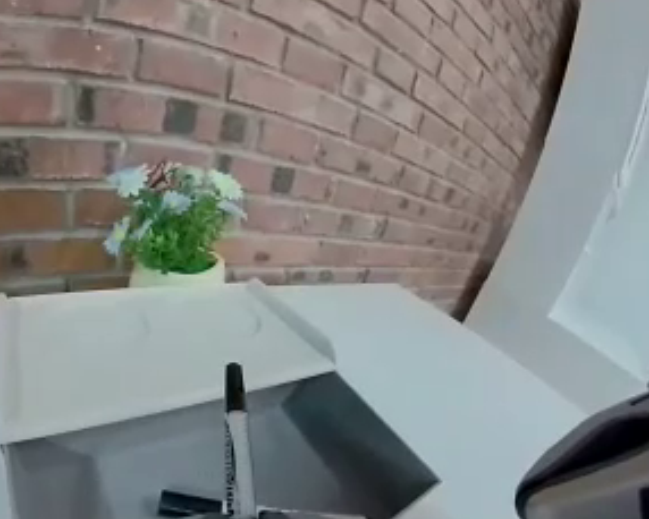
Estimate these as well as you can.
Operator: Guess how far pixel (x=366, y=202) is from the lens. Give it in m. A rough figure will do. Use a full sentence.
Robot: Measured from the camera, pixel (x=366, y=202) is 0.71 meters away.
Operator: I need the actual distance from pixel (x=289, y=146) to pixel (x=529, y=411), not the on-screen one. Give it in m. A rough figure will do. Use a full sentence.
Robot: The 3D distance between pixel (x=289, y=146) and pixel (x=529, y=411) comes to 0.53 meters.
Operator: Determine whether pixel (x=380, y=202) is positioned at a distance of less than 0.5 meters from the camera.
Robot: No
